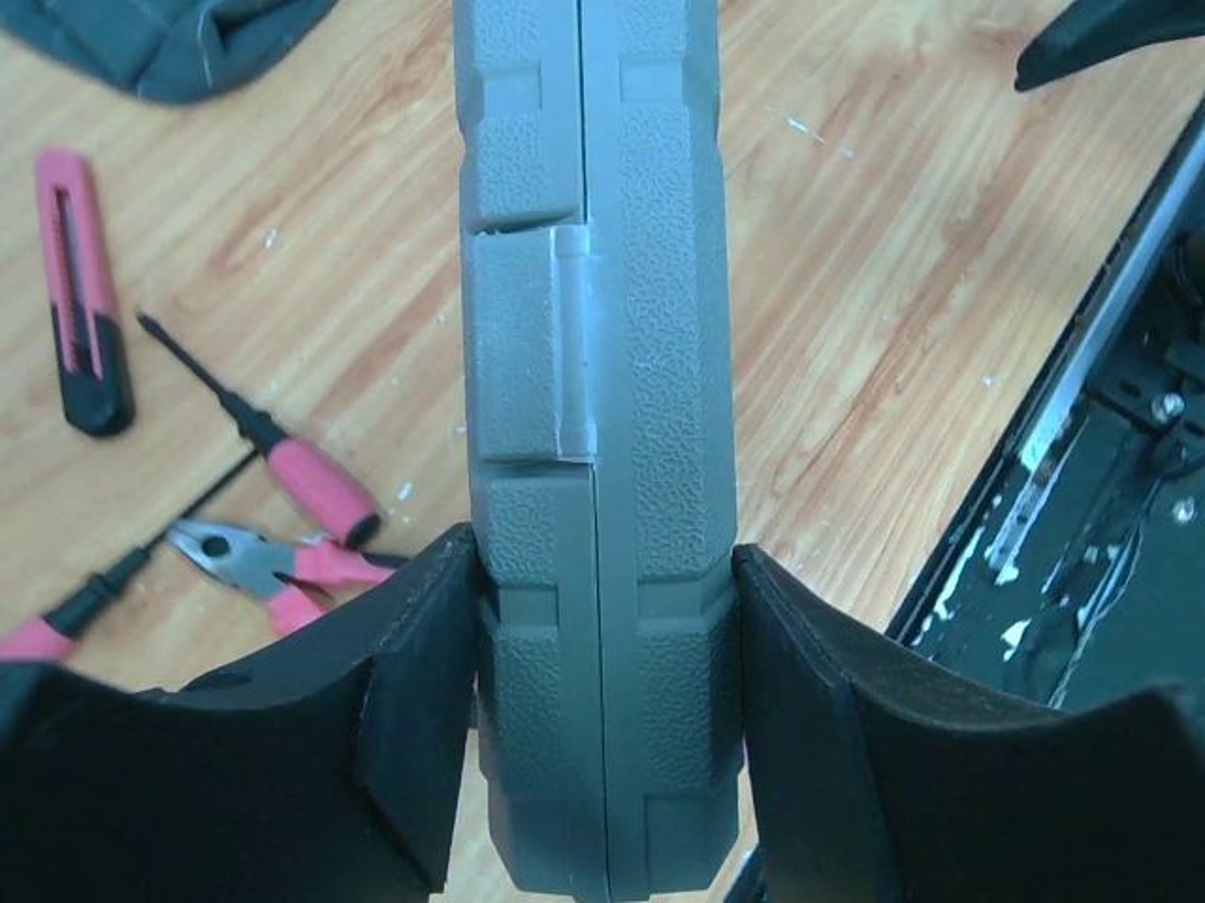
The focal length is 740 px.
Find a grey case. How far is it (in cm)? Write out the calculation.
Position in the image: (588, 98)
Endpoints: (468, 453), (734, 444)
Size in the image = sqrt((734 - 468)^2 + (453 - 444)^2) = 266 px
True size: about 4.5 cm
Depth = focal length * true size / size in the image = 740 * 4.5 / 266 = 12.5 cm
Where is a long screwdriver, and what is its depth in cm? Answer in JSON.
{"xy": [311, 478], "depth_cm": 31.3}
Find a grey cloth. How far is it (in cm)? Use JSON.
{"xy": [170, 51], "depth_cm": 37.3}
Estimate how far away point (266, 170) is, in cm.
38.0
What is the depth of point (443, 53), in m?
0.41
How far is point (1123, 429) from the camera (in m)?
0.36
